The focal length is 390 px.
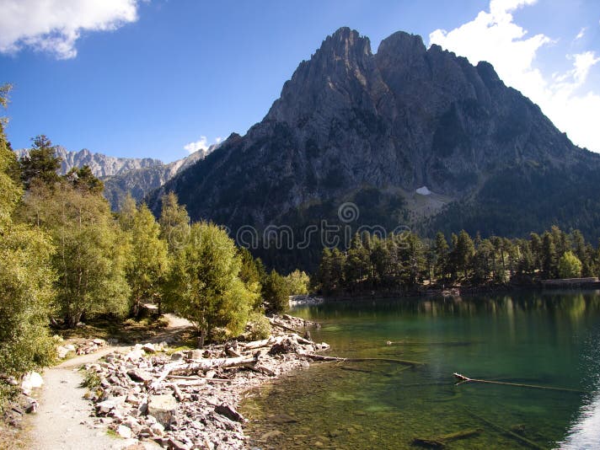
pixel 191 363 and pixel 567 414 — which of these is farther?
pixel 191 363

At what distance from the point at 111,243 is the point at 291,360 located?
2482 centimetres

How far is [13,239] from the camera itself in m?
19.1

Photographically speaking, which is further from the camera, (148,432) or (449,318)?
(449,318)

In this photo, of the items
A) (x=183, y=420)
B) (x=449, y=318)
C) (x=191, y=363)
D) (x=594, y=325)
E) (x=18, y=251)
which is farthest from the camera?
(x=449, y=318)

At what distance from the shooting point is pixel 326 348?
164ft

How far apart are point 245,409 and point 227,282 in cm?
1865

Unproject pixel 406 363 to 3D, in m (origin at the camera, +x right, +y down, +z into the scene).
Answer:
(10.67, 13.90, 39.55)

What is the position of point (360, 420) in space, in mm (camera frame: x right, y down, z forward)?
(3775, 12255, 24744)

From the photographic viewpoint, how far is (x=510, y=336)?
174ft

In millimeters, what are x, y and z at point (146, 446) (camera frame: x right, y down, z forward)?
(-6981, 10037, 17766)

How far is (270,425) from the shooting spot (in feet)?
79.0

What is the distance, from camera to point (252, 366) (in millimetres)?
38198

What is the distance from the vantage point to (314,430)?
2332 cm

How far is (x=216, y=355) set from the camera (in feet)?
129

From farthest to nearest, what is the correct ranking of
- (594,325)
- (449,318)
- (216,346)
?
(449,318)
(594,325)
(216,346)

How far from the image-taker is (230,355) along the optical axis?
3980cm

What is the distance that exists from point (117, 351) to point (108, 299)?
25.4 feet

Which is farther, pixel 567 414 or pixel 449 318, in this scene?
pixel 449 318

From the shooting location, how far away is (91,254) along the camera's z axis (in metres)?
41.8

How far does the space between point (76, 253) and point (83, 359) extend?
524 inches

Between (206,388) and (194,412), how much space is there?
281 inches

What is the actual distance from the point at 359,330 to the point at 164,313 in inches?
1260
